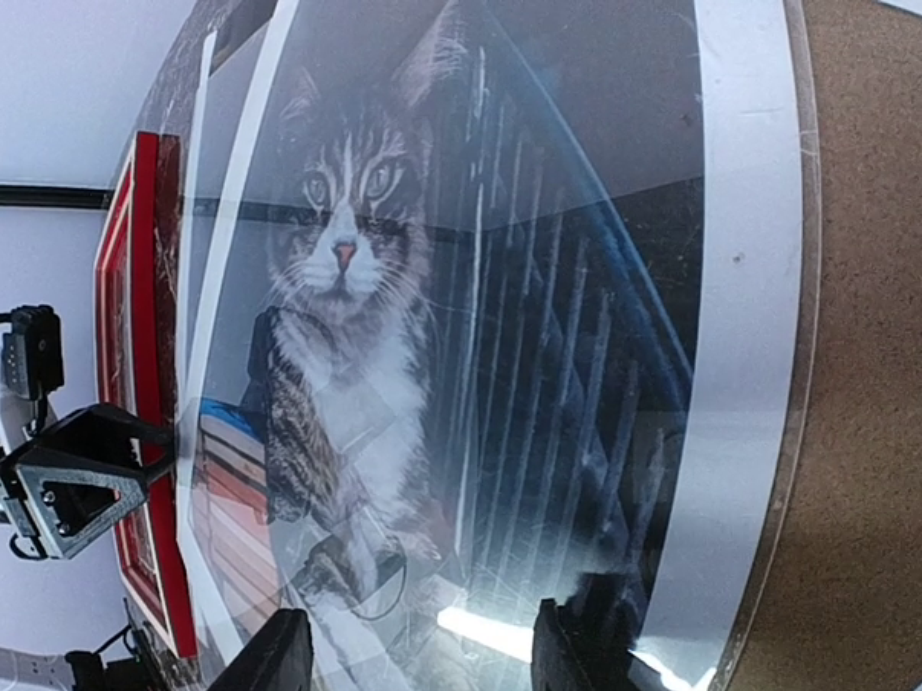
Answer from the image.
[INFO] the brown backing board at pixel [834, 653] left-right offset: right by 0.06 m
